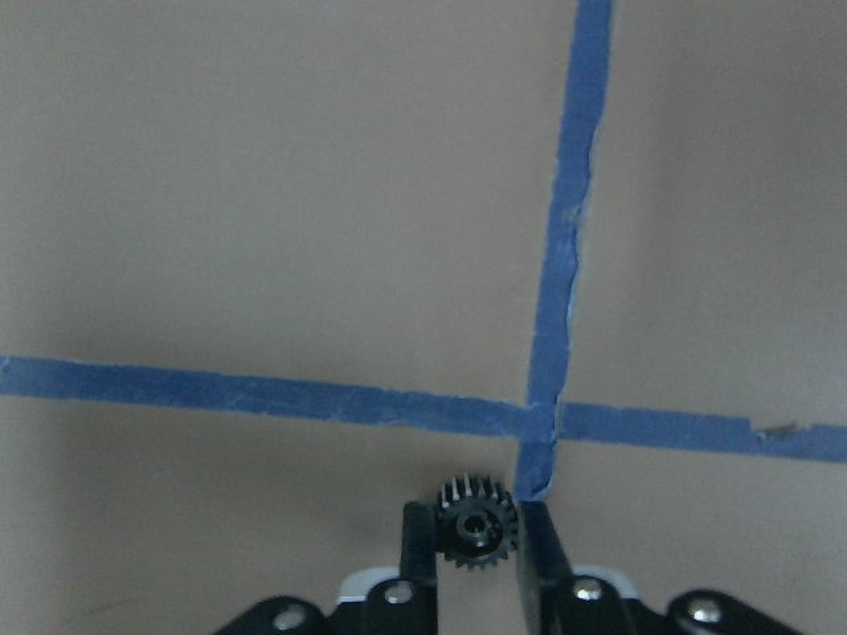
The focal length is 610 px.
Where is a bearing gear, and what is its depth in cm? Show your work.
Pixel: (478, 515)
Endpoints: (476, 476), (479, 566)
Size in pixels = √((479 - 476)² + (566 - 476)²) = 90 px
Actual size ≈ 2.2 cm
Distance = focal length × actual size / size in pixels = 610 × 2.2 / 90 = 14.9 cm
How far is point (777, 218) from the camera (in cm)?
15.3
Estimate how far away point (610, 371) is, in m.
0.16
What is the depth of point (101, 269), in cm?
15.2
